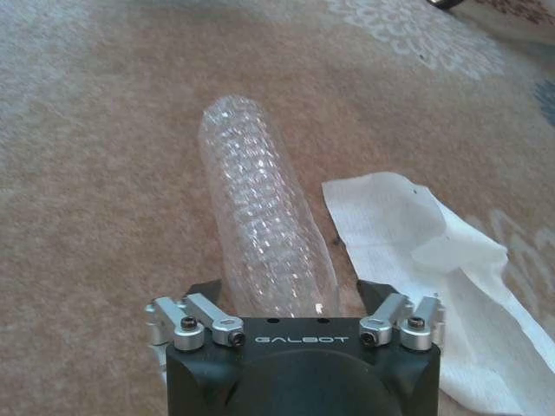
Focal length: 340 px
(1) Is the spot at pixel <51, 68> more than 200 millimetres from where the picture was taken? Return a boolean.
Solution: true
(2) distance camera the spot at pixel <111, 55>
Use mm.
Solution: That's 342 millimetres.
(3) Roughly how much farther back than the spot at pixel <451, 329> is the spot at pixel <521, 277>? Use mm.
Solution: by 74 millimetres
(4) I need to know which of the spot at pixel <336, 224> and the spot at pixel <107, 336> is farther from the camera.
Solution: The spot at pixel <336, 224> is more distant.
(5) depth from camera for the spot at pixel <186, 269>
Use mm.
Solution: About 227 millimetres.
